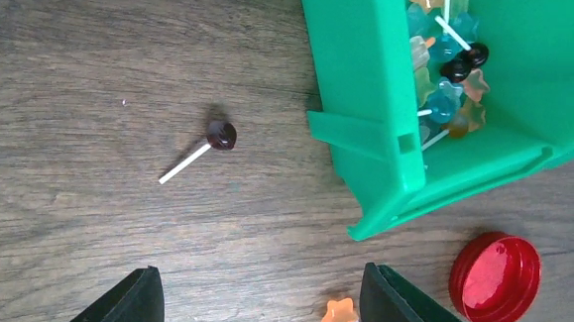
Q: Starting at the red lid near (x=495, y=281) in the picture, which horizontal direction leads away from the dark lollipop near (x=222, y=135), right or left?
1) left
2) right
A: 2
Q: Measuring distance in pixels from the image's bottom edge, which of the dark lollipop near (x=222, y=135) or the red lid near (x=495, y=281) is closer?
1) the red lid
2) the dark lollipop
A: 1
Q: Which side of the orange star near (x=340, y=313) needs a block so the dark lollipop near (x=222, y=135) can't slide sideways into it, right or left, from the camera's view?
1) left
2) right
A: 1
Q: If you had to point to where the red lid near (x=495, y=281) isn't, would you point left or right of centre?
1) right
2) left
A: 2
